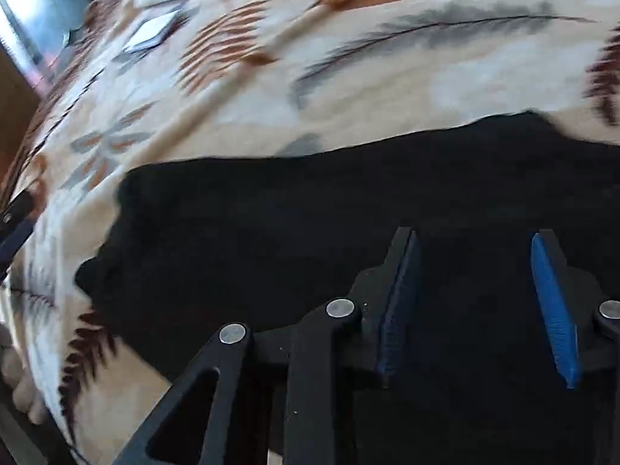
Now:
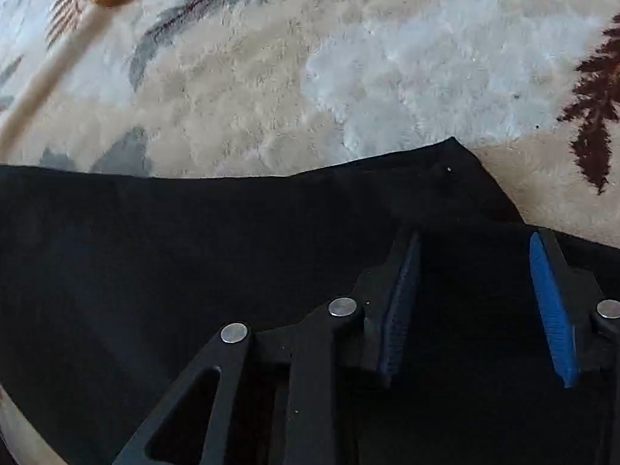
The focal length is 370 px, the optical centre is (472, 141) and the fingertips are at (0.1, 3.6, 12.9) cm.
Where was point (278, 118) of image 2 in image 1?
[422, 115]
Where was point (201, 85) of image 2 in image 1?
[362, 104]
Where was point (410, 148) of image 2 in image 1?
[505, 119]
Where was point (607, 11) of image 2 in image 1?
[604, 37]
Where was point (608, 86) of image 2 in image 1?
[609, 77]
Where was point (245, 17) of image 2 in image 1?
[380, 65]
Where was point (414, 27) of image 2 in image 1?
[491, 61]
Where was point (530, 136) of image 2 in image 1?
[569, 107]
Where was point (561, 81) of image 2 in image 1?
[583, 78]
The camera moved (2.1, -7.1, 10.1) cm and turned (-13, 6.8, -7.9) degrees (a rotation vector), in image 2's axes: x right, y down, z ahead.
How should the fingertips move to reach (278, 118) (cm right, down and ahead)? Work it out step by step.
In image 1: (422, 115)
Lens distortion: too large to triangulate
Depth ≈ 13.6 cm
Right of the camera ≈ -7.9 cm
Down from the camera ≈ -0.9 cm
Offset = (right, down, depth) − fingertips = (-7.9, -0.9, 13.6) − (0.1, 3.6, 12.9) = (-8.0, -4.5, 0.7) cm
Between the fingers? no
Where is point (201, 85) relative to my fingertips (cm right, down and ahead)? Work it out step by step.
In image 1: (362, 104)
Lens distortion: too large to triangulate
Depth ≈ 13.6 cm
Right of the camera ≈ -12.6 cm
Down from the camera ≈ -2.6 cm
Offset = (right, down, depth) − fingertips = (-12.6, -2.6, 13.6) − (0.1, 3.6, 12.9) = (-12.7, -6.2, 0.7) cm
Between the fingers? no
